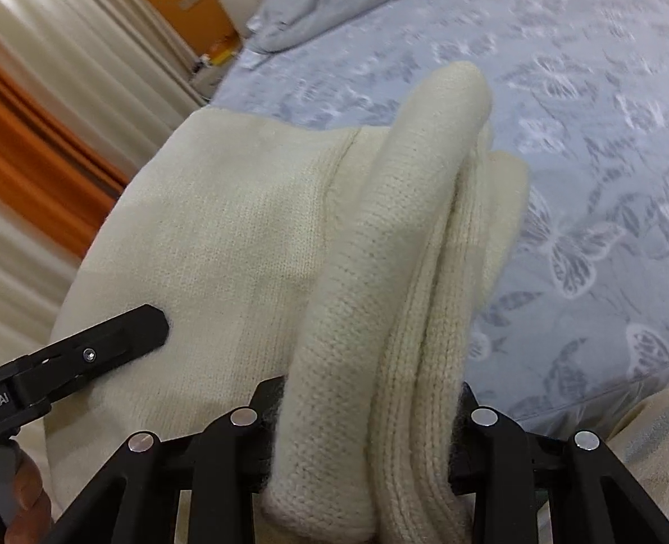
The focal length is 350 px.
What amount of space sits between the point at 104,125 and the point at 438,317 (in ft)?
6.009

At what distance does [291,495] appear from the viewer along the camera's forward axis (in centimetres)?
6.6

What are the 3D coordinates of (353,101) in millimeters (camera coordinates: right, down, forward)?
(31, -321, 602)

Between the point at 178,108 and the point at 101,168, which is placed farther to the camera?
the point at 178,108

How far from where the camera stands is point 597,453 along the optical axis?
0.053 metres

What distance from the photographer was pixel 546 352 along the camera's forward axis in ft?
0.814

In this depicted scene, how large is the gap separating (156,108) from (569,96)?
1.955 metres

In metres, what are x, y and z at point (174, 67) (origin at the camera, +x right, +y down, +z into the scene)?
(-1.050, -1.287, 1.784)

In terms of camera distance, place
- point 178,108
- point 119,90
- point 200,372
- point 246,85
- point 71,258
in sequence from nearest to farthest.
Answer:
point 200,372, point 246,85, point 71,258, point 119,90, point 178,108

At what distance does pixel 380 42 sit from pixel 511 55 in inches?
14.38

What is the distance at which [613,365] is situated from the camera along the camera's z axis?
0.684 feet

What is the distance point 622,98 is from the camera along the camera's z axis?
299mm

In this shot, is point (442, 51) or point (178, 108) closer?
point (442, 51)

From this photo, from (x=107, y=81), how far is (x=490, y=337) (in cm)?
198.5

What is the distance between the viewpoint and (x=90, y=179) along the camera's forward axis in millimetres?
1253

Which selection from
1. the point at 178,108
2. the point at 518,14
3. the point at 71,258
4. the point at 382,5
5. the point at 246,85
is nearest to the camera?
the point at 518,14

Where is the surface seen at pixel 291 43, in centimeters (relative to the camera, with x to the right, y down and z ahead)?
(-16.0, -76.7, 99.2)

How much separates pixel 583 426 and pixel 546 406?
3.8cm

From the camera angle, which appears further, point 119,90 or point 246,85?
point 119,90

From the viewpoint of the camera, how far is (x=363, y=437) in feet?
0.252

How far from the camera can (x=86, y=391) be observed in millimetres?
110

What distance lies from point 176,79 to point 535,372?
2264mm

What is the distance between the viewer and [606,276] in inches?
9.54
